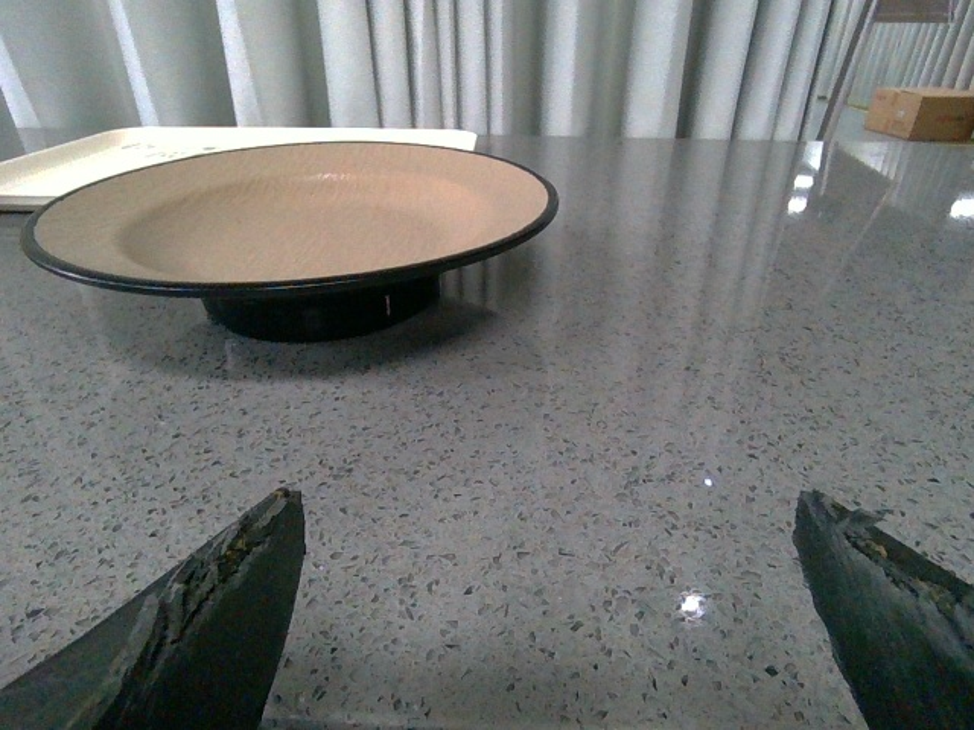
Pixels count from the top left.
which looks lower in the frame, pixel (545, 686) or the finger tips pixel (545, 686)
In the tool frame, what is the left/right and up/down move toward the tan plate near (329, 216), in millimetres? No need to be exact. 97 millimetres to the left, 24 millimetres down
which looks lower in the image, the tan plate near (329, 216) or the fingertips the fingertips
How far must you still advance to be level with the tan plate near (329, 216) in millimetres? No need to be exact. approx. 260 millimetres
